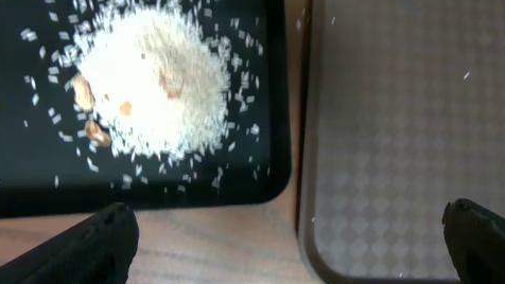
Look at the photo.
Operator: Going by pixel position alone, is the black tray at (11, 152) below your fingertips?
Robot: No.
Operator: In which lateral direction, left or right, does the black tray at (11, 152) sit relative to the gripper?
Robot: Left.
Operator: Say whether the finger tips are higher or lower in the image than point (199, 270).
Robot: Higher.
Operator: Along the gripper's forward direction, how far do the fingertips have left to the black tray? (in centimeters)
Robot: About 13.5 cm.
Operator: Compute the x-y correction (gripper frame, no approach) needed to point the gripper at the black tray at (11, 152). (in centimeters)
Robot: Left: 20.1 cm and down: 7.3 cm.
